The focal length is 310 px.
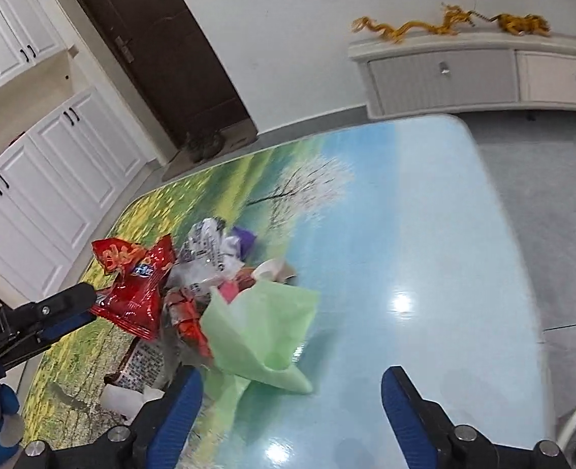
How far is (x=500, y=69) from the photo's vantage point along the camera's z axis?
85.6cm

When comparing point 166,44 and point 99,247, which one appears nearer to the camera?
point 99,247

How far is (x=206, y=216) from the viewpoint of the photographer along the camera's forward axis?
1.244ft

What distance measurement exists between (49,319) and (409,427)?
8.17 inches

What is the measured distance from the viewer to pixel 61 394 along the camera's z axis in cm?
26.5

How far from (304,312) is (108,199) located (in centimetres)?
217.8

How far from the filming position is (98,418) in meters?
0.218

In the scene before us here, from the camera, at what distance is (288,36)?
122.3 centimetres

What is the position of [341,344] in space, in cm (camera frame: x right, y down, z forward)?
(3.4, 6.9, 18.7)

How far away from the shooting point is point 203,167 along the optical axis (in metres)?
1.833

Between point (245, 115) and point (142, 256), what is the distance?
7.002ft

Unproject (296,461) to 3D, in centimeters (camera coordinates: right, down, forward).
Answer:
(0.4, 12.5, 14.1)

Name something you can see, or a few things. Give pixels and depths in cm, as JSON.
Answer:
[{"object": "green bag", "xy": [262, 328], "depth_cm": 17.5}]

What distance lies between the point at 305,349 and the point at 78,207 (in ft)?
6.673

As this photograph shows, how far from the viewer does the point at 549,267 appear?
57.8cm

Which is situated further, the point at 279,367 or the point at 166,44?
the point at 166,44

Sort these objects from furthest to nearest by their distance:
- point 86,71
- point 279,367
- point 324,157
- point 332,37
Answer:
point 86,71 → point 332,37 → point 324,157 → point 279,367

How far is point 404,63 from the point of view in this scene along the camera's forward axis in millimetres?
957
